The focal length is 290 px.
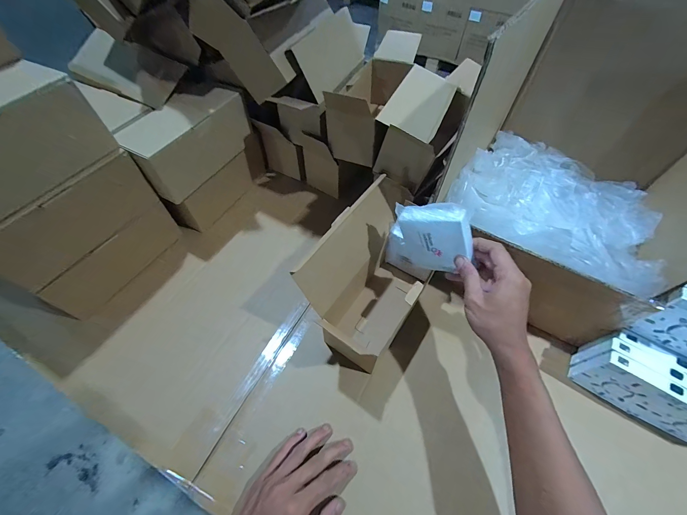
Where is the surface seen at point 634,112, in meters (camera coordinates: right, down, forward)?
(0.470, -0.235, 0.472)

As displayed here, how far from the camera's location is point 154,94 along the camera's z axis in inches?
20.06

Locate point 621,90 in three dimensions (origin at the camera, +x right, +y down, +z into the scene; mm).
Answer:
(443, -265, 465)

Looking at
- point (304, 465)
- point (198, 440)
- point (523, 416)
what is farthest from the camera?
point (198, 440)

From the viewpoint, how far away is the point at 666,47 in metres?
0.410

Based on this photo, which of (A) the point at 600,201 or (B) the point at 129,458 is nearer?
(A) the point at 600,201

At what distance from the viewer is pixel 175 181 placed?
1.587 feet

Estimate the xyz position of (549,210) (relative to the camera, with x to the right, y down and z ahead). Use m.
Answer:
(0.321, -0.073, 0.455)

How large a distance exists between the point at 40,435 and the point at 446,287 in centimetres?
137.9

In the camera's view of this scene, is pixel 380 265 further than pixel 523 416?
Yes

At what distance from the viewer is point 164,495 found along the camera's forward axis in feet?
2.978

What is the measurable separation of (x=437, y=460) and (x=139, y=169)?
591 millimetres

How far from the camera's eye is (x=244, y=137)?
1.891 ft

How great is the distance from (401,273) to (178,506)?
1016 millimetres

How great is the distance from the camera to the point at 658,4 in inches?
15.21

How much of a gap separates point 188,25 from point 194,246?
376 millimetres

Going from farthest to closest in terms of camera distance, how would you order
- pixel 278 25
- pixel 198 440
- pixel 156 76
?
pixel 156 76, pixel 278 25, pixel 198 440

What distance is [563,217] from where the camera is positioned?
455mm

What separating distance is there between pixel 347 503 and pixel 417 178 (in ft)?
1.558

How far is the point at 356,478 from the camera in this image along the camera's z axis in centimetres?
37.8

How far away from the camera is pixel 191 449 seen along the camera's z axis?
1.261 ft

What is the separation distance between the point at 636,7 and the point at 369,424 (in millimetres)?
678

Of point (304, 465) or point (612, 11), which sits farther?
point (612, 11)
